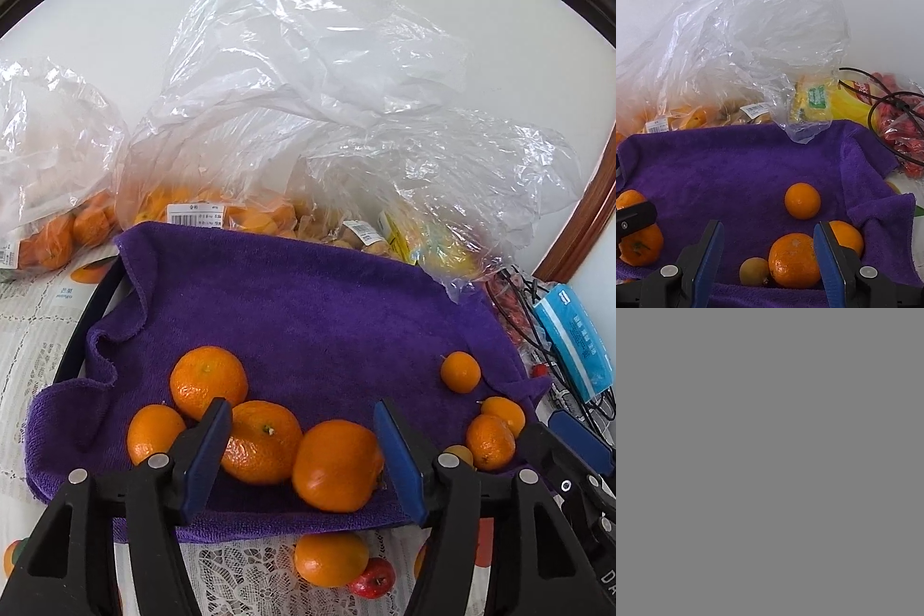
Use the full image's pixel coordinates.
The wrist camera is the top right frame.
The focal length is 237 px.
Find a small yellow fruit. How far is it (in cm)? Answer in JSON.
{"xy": [753, 271], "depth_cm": 15.9}
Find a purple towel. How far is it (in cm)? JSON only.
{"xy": [733, 166], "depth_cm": 28.8}
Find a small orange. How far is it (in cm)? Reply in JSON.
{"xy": [802, 200], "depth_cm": 20.1}
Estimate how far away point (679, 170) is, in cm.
29.7
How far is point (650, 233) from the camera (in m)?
0.18
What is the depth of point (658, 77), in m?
0.27
